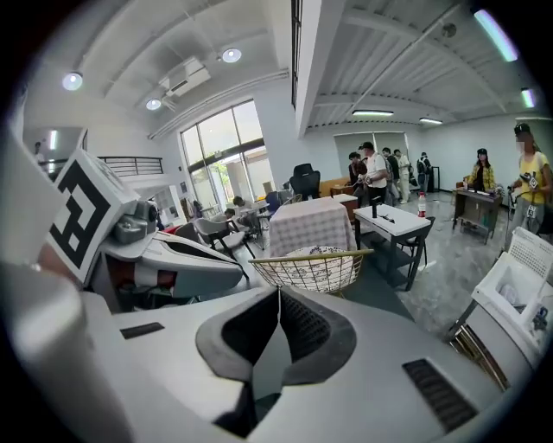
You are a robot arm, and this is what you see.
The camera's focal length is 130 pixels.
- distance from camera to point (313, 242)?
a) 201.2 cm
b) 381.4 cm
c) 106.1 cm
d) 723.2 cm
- c
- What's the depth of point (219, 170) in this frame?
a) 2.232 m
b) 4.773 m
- b
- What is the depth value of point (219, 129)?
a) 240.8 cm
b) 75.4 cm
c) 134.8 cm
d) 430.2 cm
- d
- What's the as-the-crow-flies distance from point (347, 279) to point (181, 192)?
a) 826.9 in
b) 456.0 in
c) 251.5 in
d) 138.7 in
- c
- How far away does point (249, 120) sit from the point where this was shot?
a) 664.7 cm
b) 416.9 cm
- b
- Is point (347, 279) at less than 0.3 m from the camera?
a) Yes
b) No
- b
